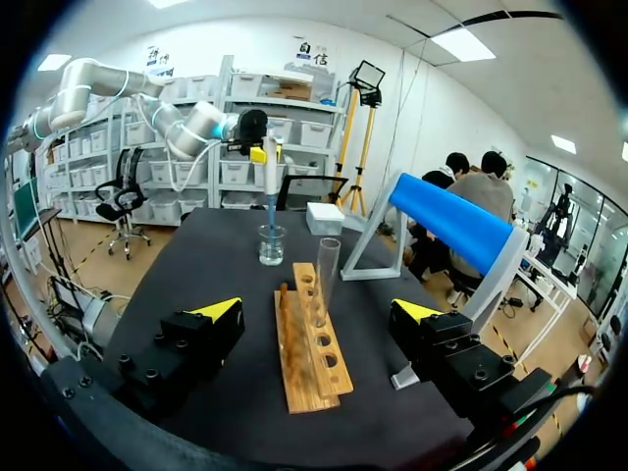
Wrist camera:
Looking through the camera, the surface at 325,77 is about 76.0 inches away.
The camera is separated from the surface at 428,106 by 90.0 inches.
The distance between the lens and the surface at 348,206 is 102.7 inches.
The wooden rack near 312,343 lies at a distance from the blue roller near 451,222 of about 9.8 inches.
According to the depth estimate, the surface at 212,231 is 23.1 inches from the camera.
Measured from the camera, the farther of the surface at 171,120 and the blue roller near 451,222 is the surface at 171,120.
